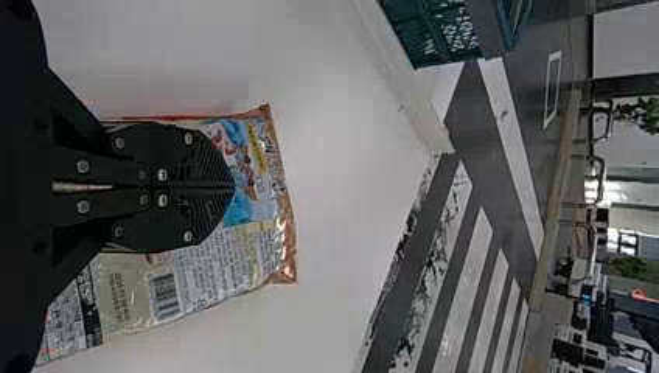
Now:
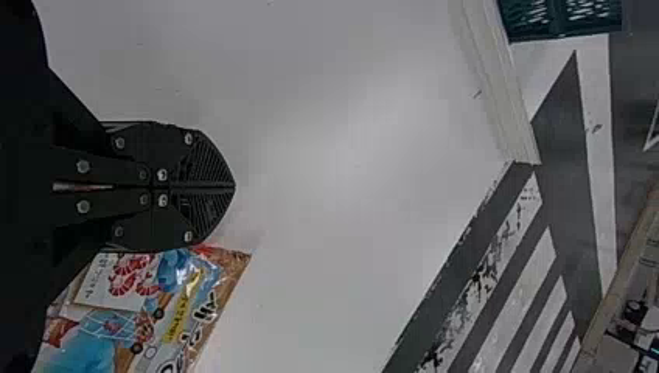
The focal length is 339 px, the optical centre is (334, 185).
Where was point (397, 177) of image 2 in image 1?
[368, 183]
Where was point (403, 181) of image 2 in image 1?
[373, 185]
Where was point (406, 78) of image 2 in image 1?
[366, 106]
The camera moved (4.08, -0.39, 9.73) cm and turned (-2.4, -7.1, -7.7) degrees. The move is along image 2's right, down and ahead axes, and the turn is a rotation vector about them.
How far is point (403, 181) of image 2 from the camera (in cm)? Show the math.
Match in image 1: (373, 185)
Lens distortion: small
Without the rotation = (373, 185) rotated by (2.4, 7.1, 7.7) degrees = (417, 179)
Parallax in x = 417 - 403 = 14 px
Pixels from centre = 417 - 334 = 83 px
Depth = (focal length · move right - pixels from centre · move ahead) / parallax = (339 · 4.08 - 83 · 9.73) / 14 = (1383.12 - 807.59) / 14 = 575.53 / 14 = 41.1 cm
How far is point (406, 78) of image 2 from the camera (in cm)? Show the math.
Match in image 1: (366, 106)
Lens distortion: small
Without the rotation = (366, 106) rotated by (2.4, 7.1, 7.7) degrees = (421, 97)
Parallax in y = 97 - 78 = 19 px
Pixels from centre = 97 - 185 = -88 px
Depth = (focal length · move down - pixels from centre · move ahead) / parallax = (339 · (-0.39) - (-88) · 9.73) / 19 = (-132.21 - (-856.24)) / 19 = 724.03 / 19 = 38.1 cm
